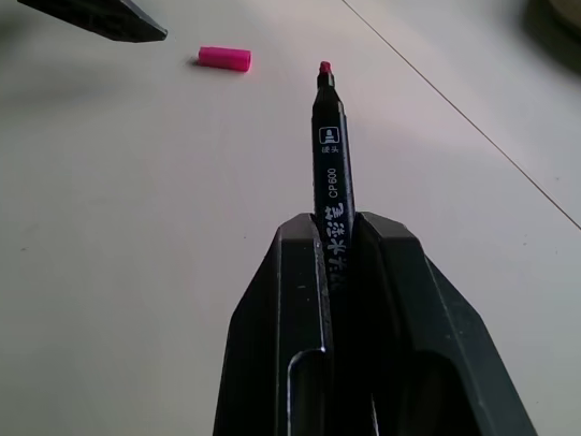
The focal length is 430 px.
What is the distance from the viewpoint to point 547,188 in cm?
25.1

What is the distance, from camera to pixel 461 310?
6.5cm

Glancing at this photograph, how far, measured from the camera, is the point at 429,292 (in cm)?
6.4

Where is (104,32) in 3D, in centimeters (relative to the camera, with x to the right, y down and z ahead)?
(-10.8, -10.8, 23.7)

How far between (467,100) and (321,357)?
27.9 centimetres

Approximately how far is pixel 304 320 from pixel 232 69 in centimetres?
25.3

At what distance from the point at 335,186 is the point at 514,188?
19.6 cm

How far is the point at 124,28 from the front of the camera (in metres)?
0.233

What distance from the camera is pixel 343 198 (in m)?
0.092

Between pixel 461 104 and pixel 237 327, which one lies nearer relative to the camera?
pixel 237 327

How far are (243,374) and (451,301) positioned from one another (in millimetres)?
33

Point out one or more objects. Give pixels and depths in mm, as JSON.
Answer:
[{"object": "marker", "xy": [331, 178], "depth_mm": 95}]

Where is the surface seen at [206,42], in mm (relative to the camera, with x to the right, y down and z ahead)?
(-61, -127, 299)

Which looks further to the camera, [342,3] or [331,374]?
[342,3]

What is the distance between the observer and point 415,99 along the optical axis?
0.942 feet

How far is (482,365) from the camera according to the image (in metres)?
0.059

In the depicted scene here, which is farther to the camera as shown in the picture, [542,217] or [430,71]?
[430,71]

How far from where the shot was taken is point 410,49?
32.0 centimetres
